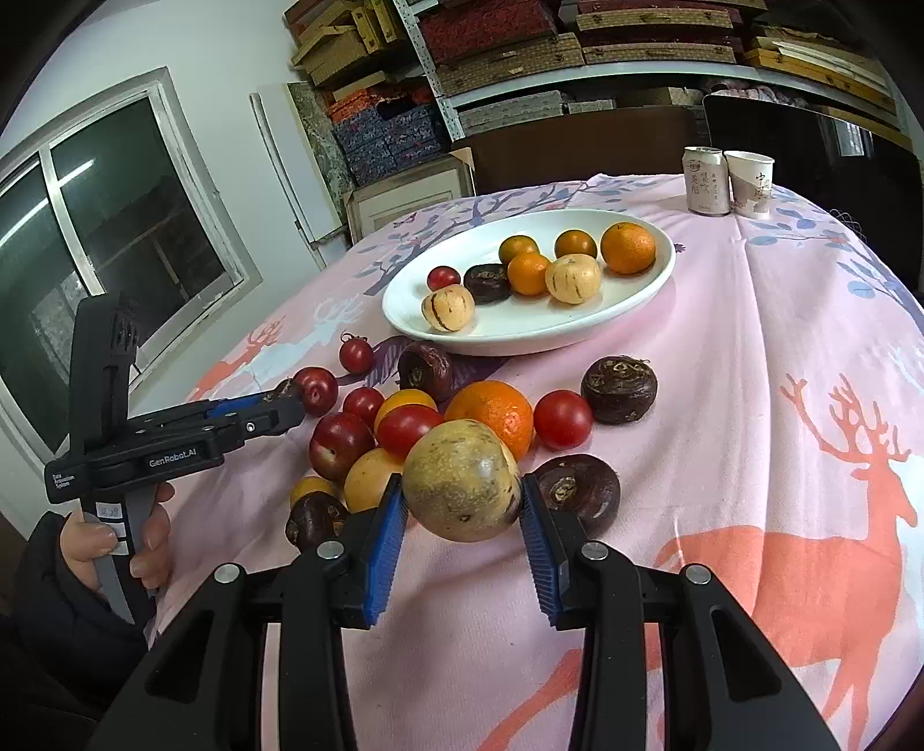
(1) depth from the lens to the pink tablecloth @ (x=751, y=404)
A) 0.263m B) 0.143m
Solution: B
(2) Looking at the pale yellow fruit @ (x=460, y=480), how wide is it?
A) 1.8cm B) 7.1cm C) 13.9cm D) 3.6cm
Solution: D
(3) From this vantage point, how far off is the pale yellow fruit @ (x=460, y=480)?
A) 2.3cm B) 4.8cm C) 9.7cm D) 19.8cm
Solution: C
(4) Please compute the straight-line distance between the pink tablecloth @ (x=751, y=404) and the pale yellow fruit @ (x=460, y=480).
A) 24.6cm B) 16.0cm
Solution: B
